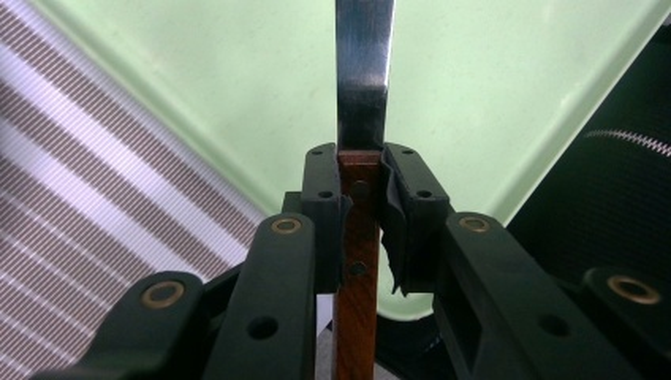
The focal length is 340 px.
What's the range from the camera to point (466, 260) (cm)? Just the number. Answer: 6.6
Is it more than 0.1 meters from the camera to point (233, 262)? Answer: yes
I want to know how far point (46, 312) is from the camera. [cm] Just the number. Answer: 14.5
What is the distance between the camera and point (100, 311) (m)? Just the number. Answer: 0.151
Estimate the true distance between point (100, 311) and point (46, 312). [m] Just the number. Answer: 0.020
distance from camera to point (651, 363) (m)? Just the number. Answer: 0.050
